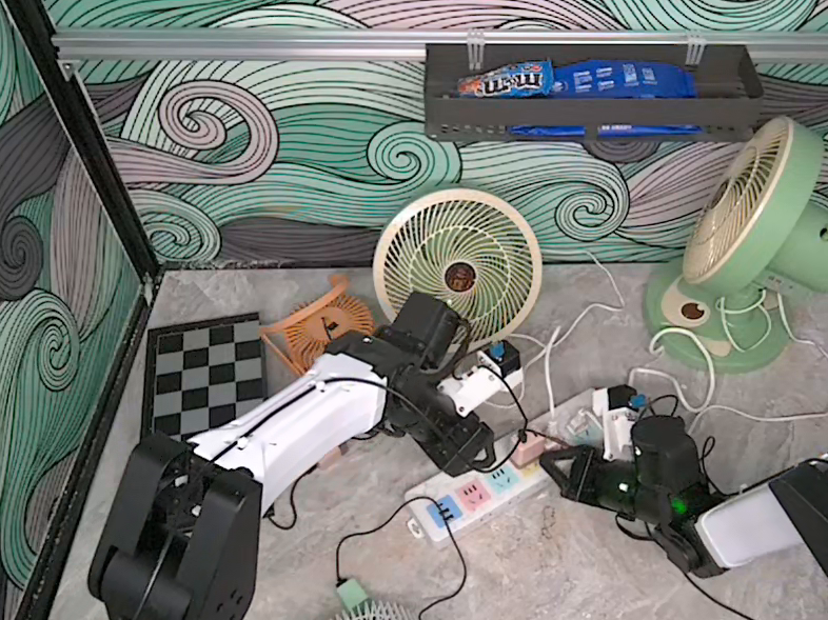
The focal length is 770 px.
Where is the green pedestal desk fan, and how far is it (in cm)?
(766, 228), 87.8 cm
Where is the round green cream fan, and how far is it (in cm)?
(478, 255), 103.4 cm
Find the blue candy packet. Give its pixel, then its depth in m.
(574, 80), 0.942 m
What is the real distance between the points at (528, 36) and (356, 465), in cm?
59.3
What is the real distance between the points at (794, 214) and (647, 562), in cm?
44.1
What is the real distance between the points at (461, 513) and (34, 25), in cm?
79.0
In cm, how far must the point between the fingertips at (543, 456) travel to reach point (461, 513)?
12.6
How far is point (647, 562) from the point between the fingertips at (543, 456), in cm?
17.6
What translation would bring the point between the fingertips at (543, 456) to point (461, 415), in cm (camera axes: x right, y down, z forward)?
-10.0, -6.9, -15.1
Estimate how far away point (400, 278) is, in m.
1.035
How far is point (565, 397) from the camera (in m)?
1.039
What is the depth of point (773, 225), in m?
0.871
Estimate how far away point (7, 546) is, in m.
0.911
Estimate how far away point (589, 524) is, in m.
0.945
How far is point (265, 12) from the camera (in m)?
0.953
